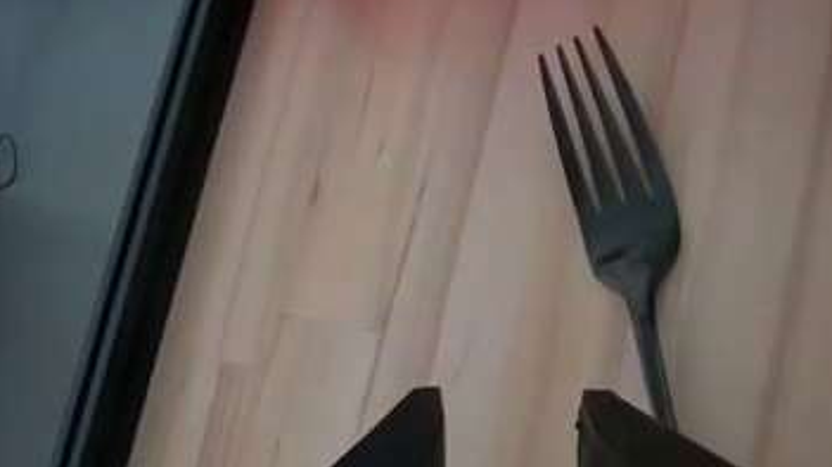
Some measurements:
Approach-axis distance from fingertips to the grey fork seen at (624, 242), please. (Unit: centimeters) Approx. 9.2 cm.
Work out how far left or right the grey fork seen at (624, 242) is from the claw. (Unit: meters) From here, 0.032 m to the right.
